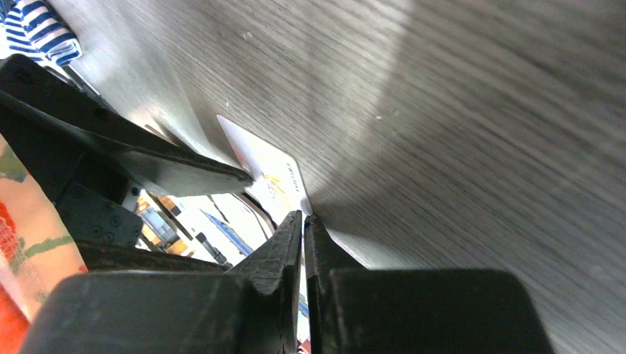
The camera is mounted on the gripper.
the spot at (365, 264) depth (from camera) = 14.1 centimeters.
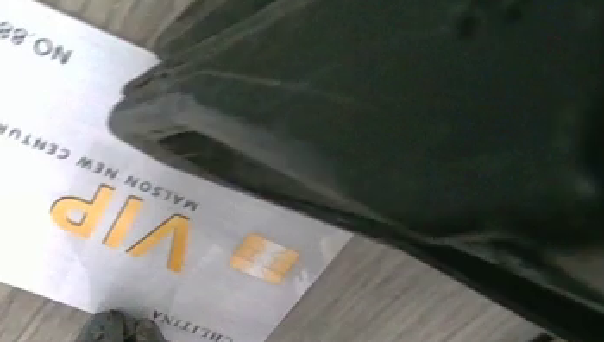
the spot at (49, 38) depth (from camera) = 10.9 centimeters.
